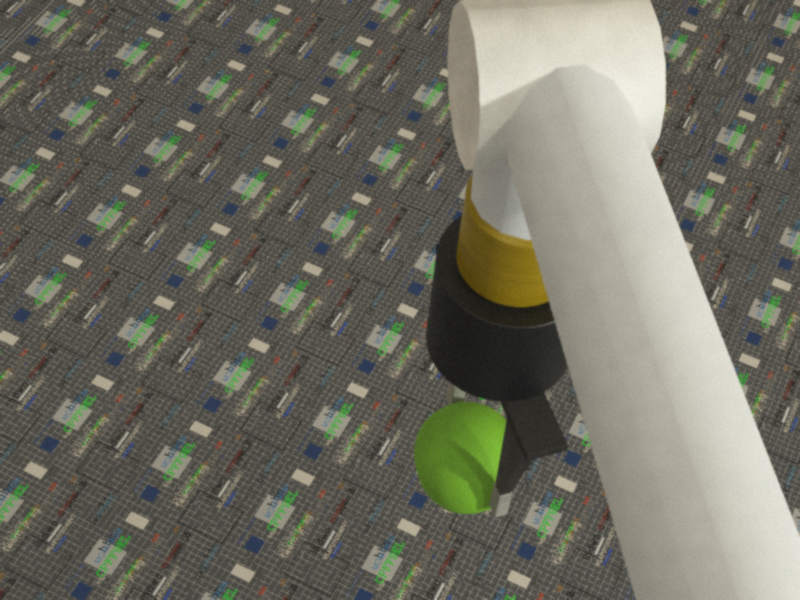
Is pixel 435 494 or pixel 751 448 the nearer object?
pixel 751 448

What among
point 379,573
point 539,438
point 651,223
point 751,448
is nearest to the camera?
point 751,448

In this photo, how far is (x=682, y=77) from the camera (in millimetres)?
2320

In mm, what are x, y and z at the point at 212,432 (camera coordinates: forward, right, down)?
(1865, -247, 175)

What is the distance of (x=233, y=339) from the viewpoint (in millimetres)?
1957

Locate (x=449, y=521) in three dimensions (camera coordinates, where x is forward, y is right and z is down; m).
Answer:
(1.806, 0.063, 0.282)

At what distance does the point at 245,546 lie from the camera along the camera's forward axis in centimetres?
176.9

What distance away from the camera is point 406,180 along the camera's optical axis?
2.15 metres

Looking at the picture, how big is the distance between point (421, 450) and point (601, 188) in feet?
1.09

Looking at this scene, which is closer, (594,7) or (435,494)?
(594,7)

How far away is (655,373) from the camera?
43.7 centimetres

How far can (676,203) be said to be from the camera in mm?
2153

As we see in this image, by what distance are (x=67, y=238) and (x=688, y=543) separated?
1.75 meters

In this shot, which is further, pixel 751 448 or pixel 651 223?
pixel 651 223

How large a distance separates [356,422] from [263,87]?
641 mm

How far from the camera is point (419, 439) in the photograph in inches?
31.43

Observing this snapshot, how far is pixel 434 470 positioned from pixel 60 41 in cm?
169.0

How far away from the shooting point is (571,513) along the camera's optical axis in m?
1.82

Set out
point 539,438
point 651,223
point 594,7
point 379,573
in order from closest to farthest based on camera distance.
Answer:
point 651,223 < point 594,7 < point 539,438 < point 379,573

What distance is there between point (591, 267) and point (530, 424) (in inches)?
8.88

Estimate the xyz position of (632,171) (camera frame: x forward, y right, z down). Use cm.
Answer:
(49.8, 8.2, -4.5)

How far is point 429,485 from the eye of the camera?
0.79 m

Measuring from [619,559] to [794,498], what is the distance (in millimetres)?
258
